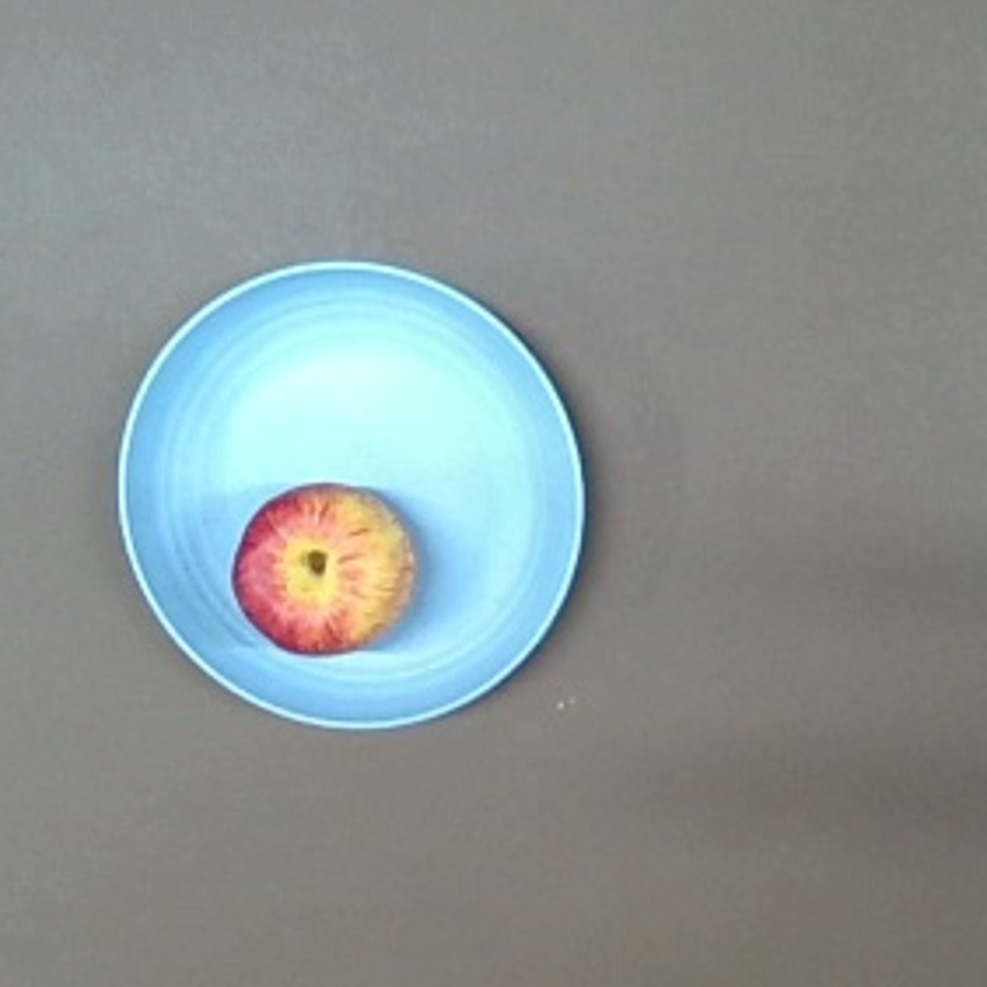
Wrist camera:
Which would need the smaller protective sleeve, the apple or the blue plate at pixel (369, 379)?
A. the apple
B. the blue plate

A. the apple

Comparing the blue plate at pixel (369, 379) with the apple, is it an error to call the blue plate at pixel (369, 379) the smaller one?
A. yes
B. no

A. yes

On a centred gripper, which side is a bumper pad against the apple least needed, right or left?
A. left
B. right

B. right

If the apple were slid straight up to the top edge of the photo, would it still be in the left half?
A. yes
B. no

A. yes

